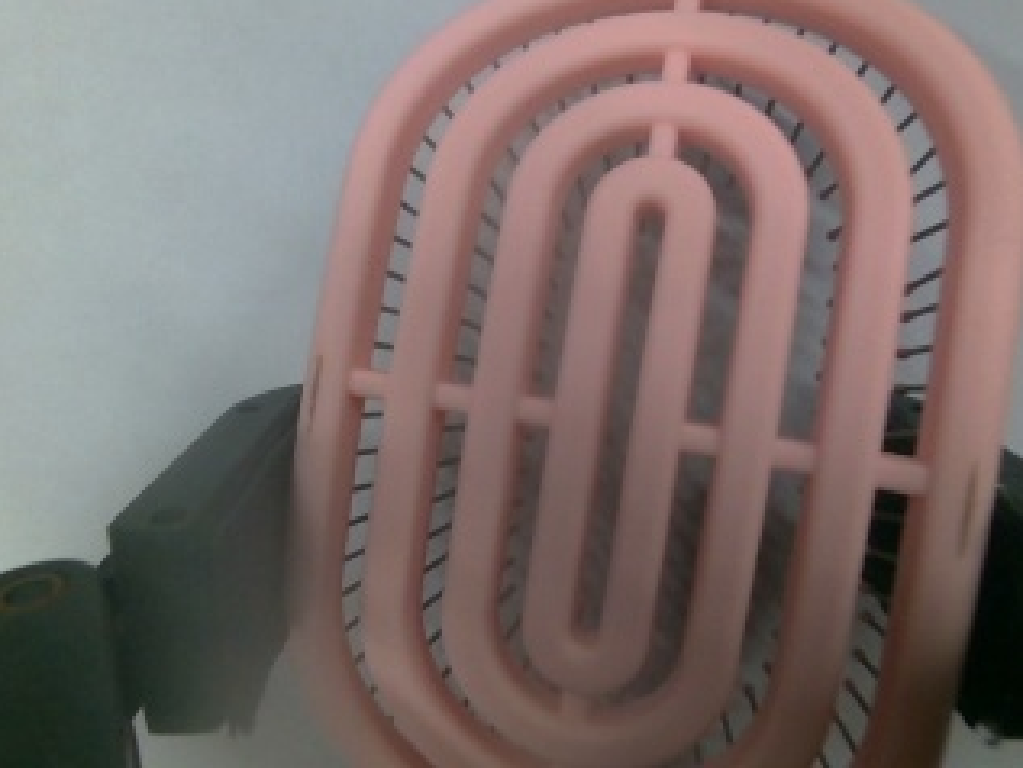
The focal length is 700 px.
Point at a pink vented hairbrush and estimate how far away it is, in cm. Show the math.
Pixel: (679, 250)
Endpoints: (308, 380), (1008, 380)
Apparent span = 1008 - 308 = 700 px
Real span ~ 6.8 cm
Depth = focal length * real span / apparent span = 700 * 6.8 / 700 = 6.8 cm
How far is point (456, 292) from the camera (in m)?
0.071
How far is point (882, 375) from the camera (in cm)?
6.1
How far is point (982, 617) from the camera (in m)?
0.068
